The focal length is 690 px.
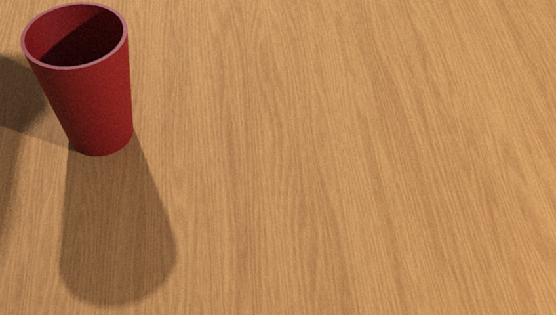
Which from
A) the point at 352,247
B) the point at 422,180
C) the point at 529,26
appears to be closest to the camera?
the point at 352,247

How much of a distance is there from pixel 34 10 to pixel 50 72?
0.255 meters

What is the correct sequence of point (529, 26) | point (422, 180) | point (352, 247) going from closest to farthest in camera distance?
point (352, 247) < point (422, 180) < point (529, 26)

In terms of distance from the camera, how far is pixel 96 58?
0.591 m

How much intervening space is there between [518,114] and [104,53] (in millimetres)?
377

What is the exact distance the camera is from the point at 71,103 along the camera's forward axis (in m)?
0.537

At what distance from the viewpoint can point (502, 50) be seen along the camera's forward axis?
69.4 centimetres

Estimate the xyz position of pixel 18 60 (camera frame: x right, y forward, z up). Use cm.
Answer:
(-25.6, 67.8, 9.5)

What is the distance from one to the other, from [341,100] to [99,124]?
223 millimetres

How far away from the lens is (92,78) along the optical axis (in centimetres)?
51.9

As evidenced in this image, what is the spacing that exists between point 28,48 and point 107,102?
72 mm

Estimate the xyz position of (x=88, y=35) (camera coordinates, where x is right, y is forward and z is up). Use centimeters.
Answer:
(-15.9, 57.5, 10.2)

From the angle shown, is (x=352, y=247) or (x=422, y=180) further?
(x=422, y=180)

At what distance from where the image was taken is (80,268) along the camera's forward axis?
525 millimetres

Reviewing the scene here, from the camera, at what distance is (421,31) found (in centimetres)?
71.3

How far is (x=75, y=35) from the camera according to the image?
57.3 cm

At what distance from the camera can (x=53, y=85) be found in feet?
1.718

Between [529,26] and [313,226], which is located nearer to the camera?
[313,226]

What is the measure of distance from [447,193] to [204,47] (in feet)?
0.932

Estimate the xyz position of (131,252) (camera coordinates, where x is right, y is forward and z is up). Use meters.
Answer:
(-0.114, 0.534, -0.074)

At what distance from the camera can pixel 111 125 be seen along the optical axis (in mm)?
572

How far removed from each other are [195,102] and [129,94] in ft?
0.272

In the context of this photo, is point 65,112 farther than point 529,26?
No
